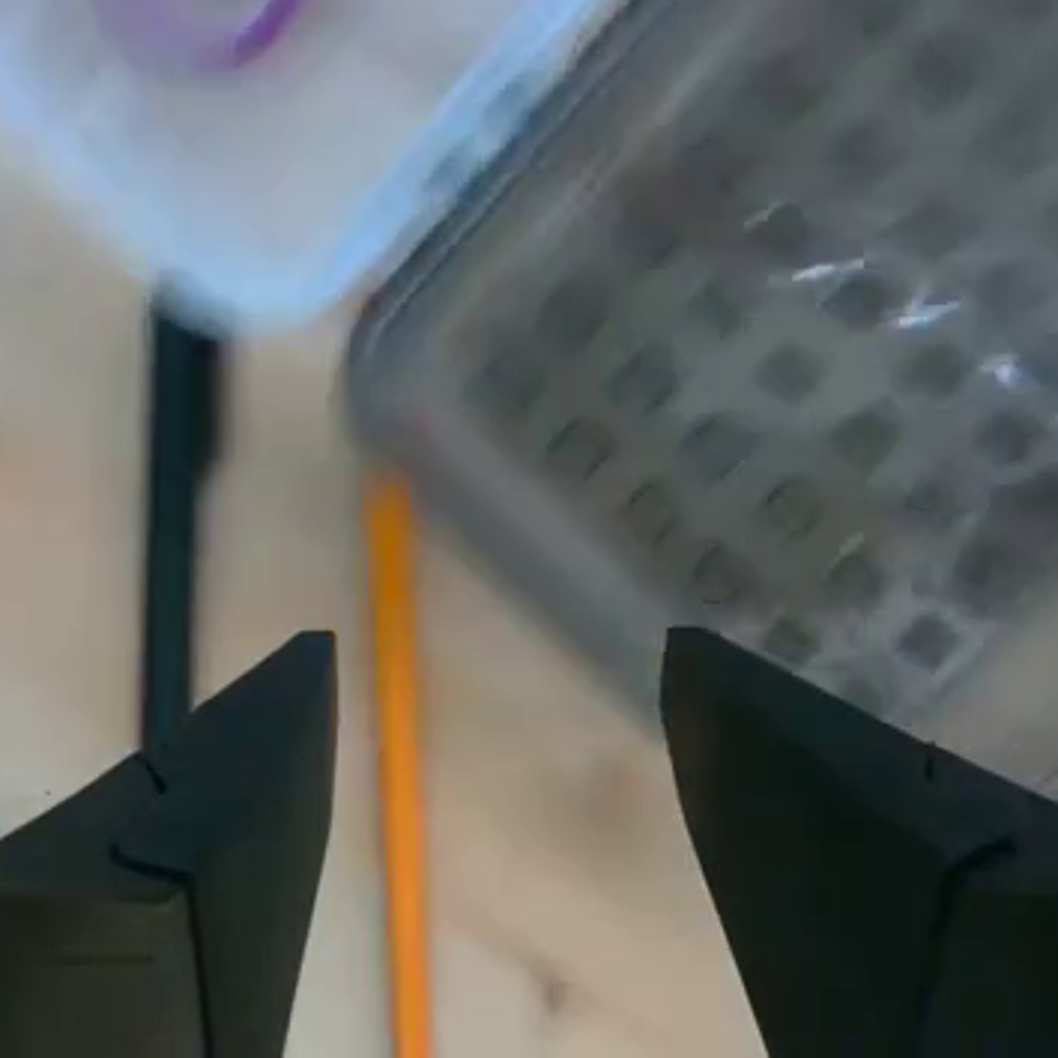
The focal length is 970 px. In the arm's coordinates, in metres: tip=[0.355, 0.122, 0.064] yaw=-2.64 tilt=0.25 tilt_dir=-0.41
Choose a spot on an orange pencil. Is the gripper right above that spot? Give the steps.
Orange pencil: at (390, 700)
Spot straight below the gripper: (548, 559)
Offset right in the picture: about -0.030 m
Offset up in the picture: about -0.027 m
Picture right, in the arm's axes = (cos(yaw), sin(yaw)) = (cos(-2.64), sin(-2.64)) = (-0.877, -0.481)
Picture up, in the arm's axes = (-sin(yaw), cos(yaw)) = (0.481, -0.877)
Move = offset right * picture right + offset up * picture up = -0.030 * (-0.877, -0.481) + (-0.027) * (0.481, -0.877) = (0.013, 0.038) m
Target = tip + move = (0.355, 0.122) + (0.013, 0.038) = (0.368, 0.160) m
Distance to move = sqrt(0.013^2 + 0.038^2) = 0.040 m
Lined up (within 0.02 m)? 0.040 >= 0.02, so no
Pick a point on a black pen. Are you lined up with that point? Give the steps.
Black pen: at (180, 503)
Spot straight below the gripper: (548, 559)
Offset right in the picture: about -0.069 m
Offset up in the picture: about 0.009 m
Picture right, in the arm's axes = (cos(yaw), sin(yaw)) = (cos(-2.64), sin(-2.64)) = (-0.877, -0.481)
Picture up, in the arm's axes = (-sin(yaw), cos(yaw)) = (0.481, -0.877)
Move = offset right * picture right + offset up * picture up = -0.069 * (-0.877, -0.481) + 0.009 * (0.481, -0.877) = (0.065, 0.025) m
Target = tip + move = (0.355, 0.122) + (0.065, 0.025) = (0.420, 0.147) m
Distance to move = sqrt(0.065^2 + 0.025^2) = 0.070 m
Lined up (within 0.02 m)? 0.070 >= 0.02, so no
